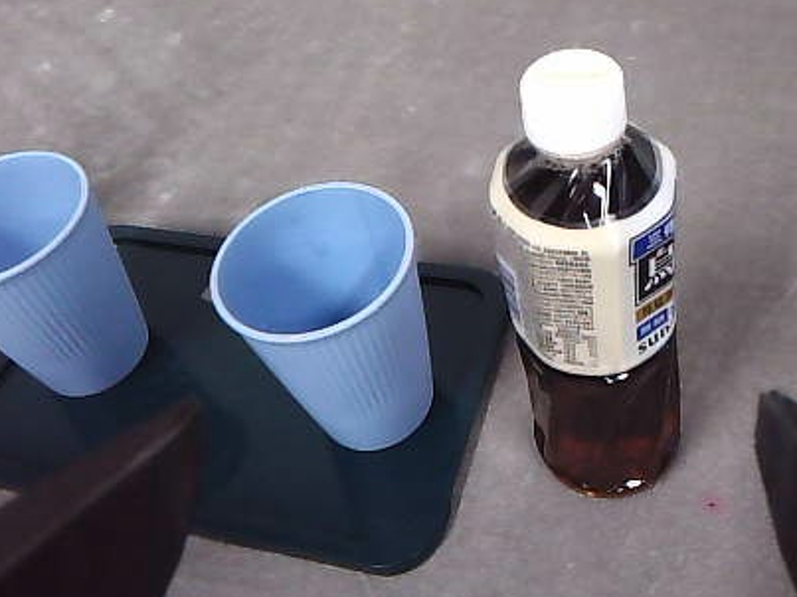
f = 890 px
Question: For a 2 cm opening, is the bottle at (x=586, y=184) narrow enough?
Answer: no

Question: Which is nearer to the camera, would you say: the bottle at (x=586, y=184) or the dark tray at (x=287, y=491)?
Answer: bottle

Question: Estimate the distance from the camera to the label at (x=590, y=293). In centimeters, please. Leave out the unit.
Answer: 28.2

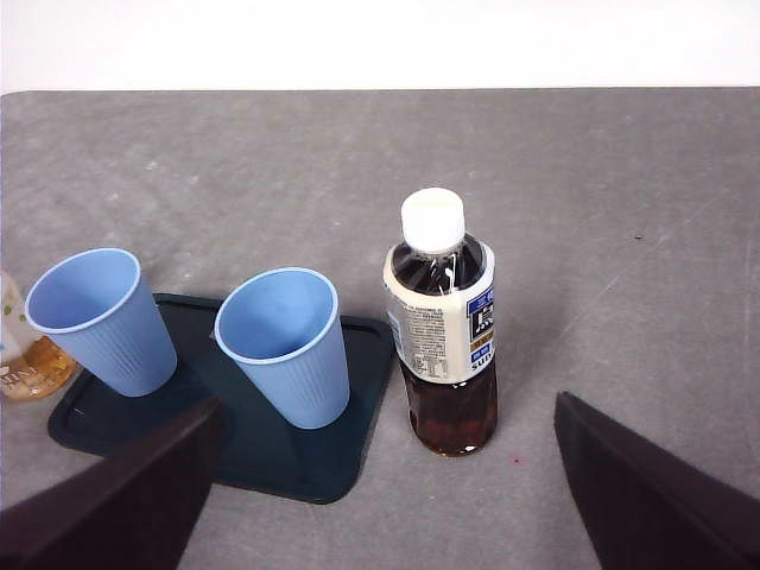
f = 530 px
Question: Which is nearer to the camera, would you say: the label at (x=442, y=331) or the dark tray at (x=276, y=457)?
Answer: label

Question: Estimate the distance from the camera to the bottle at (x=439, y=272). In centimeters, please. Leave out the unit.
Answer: 26.6

